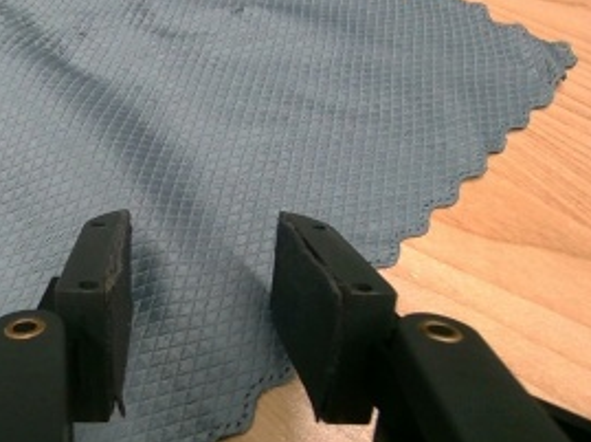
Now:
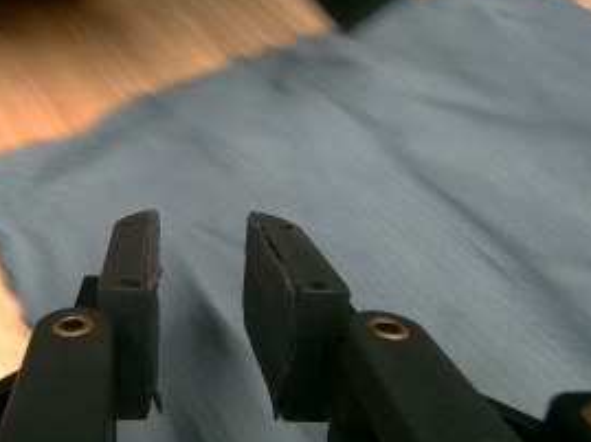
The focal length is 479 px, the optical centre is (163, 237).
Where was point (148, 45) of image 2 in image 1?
out of view
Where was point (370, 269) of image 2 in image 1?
out of view
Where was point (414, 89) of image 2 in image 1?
out of view
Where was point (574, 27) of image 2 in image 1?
out of view
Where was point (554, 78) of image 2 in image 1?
out of view
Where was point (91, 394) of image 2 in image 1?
on the gripper
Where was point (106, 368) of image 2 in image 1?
on the gripper
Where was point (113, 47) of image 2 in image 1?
out of view
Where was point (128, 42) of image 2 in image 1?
out of view
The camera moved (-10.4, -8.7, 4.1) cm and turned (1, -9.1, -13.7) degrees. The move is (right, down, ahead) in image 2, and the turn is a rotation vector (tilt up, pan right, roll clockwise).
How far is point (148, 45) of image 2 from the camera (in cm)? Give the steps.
Match in image 1: out of view, so can't triangulate
Estimated depth ≈ 17.9 cm
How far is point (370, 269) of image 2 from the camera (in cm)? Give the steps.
Match in image 1: out of view, so can't triangulate
Estimated depth ≈ 12.9 cm
